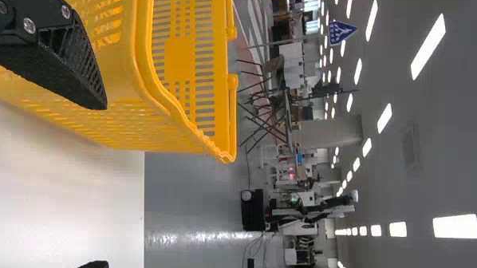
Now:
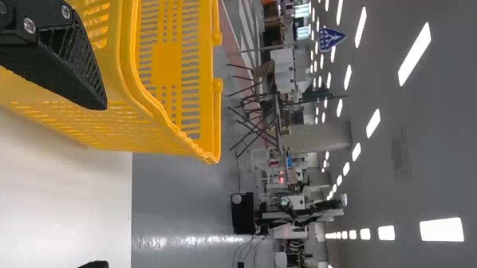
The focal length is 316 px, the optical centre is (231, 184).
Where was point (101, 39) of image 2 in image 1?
[113, 33]
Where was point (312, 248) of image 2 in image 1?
[322, 244]
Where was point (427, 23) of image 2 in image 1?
[441, 14]
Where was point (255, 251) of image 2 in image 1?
[265, 248]
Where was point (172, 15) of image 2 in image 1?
[185, 8]
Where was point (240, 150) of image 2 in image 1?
[249, 146]
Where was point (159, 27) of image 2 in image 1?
[171, 21]
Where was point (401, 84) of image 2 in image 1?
[414, 78]
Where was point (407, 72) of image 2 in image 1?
[420, 64]
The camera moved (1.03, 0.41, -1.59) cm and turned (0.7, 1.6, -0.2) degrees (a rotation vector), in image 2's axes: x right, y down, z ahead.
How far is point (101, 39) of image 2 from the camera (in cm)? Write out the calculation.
Same point in image 1: (113, 33)
Lens distortion: small
With the camera's turn undone = (113, 33) rotated by (-0.7, -1.6, 0.2) degrees = (104, 36)
Disparity in x = 104 - 101 = 3 px, too small to triangulate
Depth: about 25.2 cm
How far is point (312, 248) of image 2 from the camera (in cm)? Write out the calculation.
Same point in image 1: (322, 244)
Lens distortion: small
With the camera's turn undone = (322, 244) rotated by (-0.7, -1.6, 0.2) degrees = (313, 248)
Disparity in x = 313 - 312 = 1 px, too small to triangulate
Depth: about 805.0 cm
